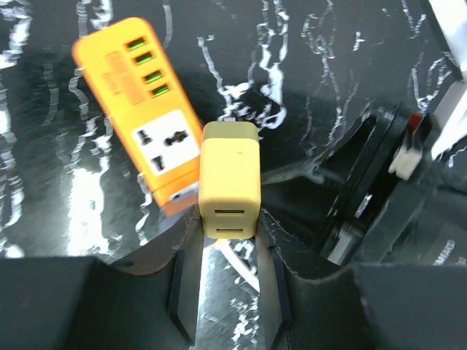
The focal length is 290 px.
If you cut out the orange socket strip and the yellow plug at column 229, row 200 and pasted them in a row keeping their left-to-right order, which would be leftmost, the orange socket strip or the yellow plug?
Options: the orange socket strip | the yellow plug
the orange socket strip
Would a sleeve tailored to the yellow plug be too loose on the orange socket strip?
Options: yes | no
no
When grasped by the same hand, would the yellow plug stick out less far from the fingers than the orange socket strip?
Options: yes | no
yes
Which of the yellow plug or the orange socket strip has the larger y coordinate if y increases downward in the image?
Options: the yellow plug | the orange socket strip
the yellow plug
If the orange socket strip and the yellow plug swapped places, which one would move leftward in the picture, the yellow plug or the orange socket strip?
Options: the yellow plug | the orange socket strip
the yellow plug
